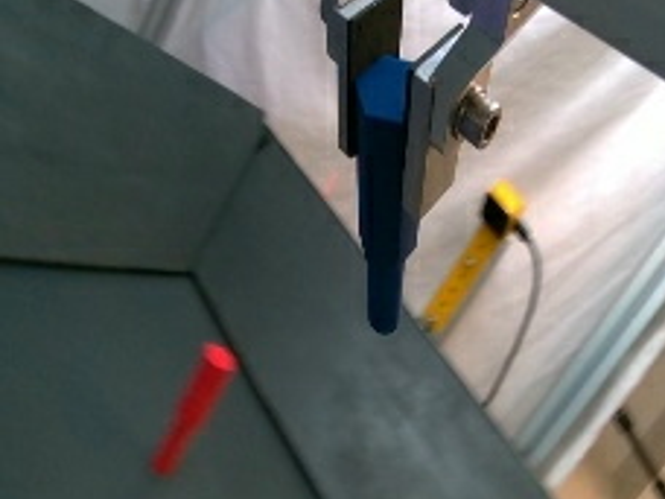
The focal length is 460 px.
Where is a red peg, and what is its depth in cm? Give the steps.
Position in the image: (217, 369)
Edges: (179, 404), (208, 419)
Size in pixels = sqrt((208 - 179)**2 + (419 - 404)**2) = 33 px
True size ~ 2.5 cm
Depth = focal length * true size / size in pixels = 460 * 2.5 / 33 = 34.8 cm
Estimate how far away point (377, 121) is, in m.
0.121
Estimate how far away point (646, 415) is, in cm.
423.6
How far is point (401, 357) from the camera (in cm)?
57.1
